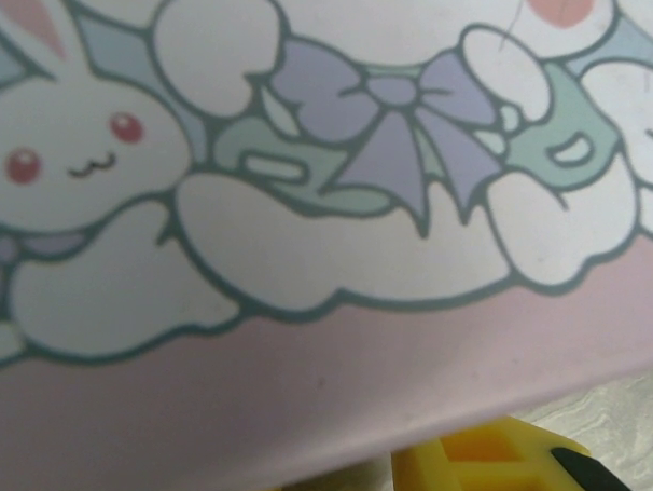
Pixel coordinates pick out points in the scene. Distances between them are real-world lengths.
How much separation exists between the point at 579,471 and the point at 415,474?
0.073ft

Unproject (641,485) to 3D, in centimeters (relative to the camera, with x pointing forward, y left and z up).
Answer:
(12.1, -9.2, -7.0)

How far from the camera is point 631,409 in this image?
0.413 feet

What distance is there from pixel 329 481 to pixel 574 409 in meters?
0.075

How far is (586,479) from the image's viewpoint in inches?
2.14

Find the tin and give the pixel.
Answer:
(304, 257)

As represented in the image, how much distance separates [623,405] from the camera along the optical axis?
12.6cm

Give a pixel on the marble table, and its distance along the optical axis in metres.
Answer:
[627, 403], 0.126 metres

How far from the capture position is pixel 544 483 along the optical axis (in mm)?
54

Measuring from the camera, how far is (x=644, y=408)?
127 mm

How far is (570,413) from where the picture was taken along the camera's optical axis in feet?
0.393

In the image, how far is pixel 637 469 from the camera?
0.122 metres

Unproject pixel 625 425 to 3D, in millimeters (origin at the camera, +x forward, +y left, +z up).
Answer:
(124, -90, -54)

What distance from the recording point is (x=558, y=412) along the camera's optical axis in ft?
0.390
